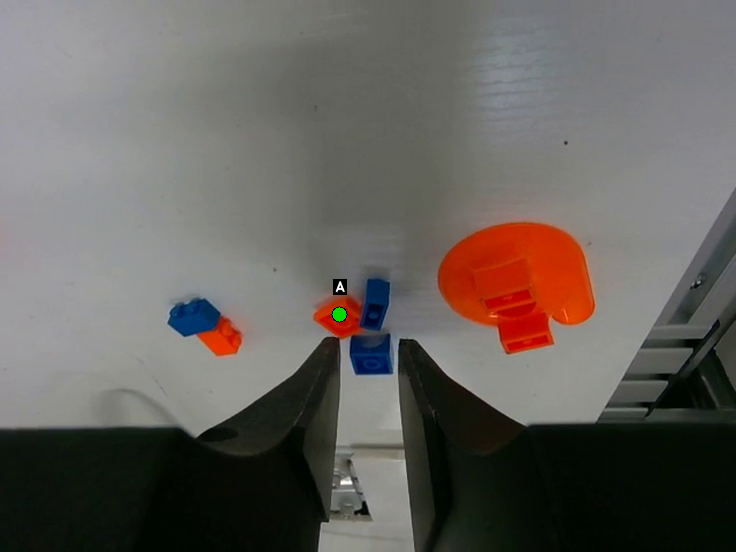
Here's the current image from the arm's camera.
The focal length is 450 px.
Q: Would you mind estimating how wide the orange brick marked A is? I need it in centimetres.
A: 1.7 centimeters
